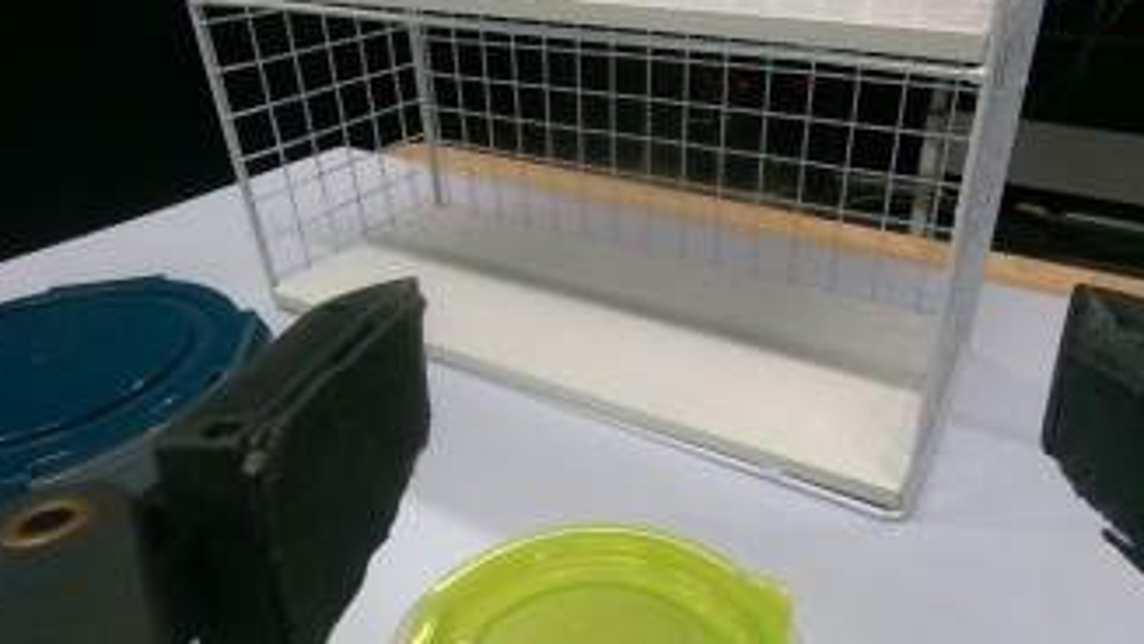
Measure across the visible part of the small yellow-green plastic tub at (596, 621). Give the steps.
Real span ≈ 10.4 cm
Opposite edges: (411, 616), (792, 616)
Span in the image = 792 − 411 = 381 px
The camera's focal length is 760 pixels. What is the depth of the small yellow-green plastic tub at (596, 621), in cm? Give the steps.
Distance = focal length × real span ÷ span in the image = 760 × 10.4 ÷ 381 = 20.7 cm
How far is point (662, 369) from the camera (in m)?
0.395
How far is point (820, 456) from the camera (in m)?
0.334
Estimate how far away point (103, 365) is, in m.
0.302
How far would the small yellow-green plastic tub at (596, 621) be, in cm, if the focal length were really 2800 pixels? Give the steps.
Distance = focal length × real span ÷ span in the image = 2800 × 10.4 ÷ 381 = 76.4 cm
